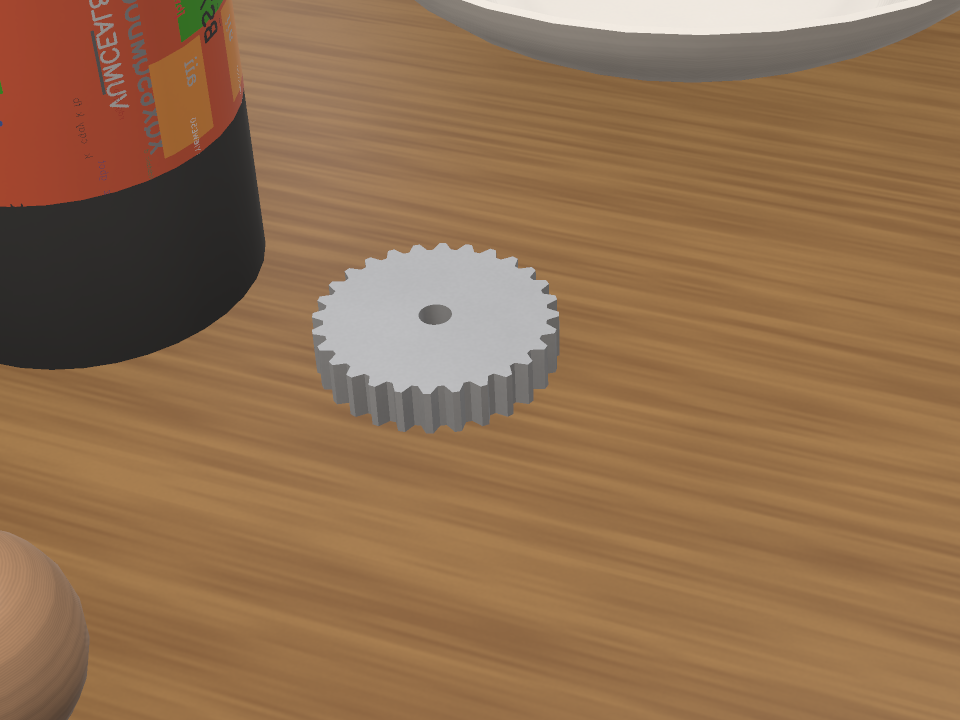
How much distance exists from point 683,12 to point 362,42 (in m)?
0.08

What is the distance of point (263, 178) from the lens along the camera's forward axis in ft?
1.38

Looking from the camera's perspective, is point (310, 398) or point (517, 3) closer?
point (310, 398)

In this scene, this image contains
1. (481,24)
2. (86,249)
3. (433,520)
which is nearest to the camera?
(433,520)

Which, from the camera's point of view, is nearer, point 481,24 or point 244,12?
point 481,24

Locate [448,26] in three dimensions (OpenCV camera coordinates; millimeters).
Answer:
(-8, -88, 474)

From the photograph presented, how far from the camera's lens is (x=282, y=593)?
1.036 ft

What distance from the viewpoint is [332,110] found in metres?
0.44

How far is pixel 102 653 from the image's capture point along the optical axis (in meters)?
0.31

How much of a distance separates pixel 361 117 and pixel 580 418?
4.91 inches

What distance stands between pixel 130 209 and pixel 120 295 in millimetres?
20

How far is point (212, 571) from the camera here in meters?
0.32

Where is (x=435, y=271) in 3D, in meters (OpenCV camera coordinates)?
(-0.009, -0.018, 0.372)

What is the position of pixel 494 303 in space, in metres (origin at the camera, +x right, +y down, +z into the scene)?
(0.003, -0.011, 0.362)

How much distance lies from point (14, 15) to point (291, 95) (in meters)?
0.14

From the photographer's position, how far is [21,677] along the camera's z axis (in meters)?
0.27

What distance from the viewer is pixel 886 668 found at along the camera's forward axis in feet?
0.97

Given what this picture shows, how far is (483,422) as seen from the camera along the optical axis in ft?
1.14

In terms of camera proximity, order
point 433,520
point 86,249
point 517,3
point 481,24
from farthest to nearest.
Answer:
point 517,3
point 481,24
point 86,249
point 433,520

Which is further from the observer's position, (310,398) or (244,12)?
(244,12)

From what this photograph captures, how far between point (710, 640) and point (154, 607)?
0.10 meters

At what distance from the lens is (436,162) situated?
1.386 feet

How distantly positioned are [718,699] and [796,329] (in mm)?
100
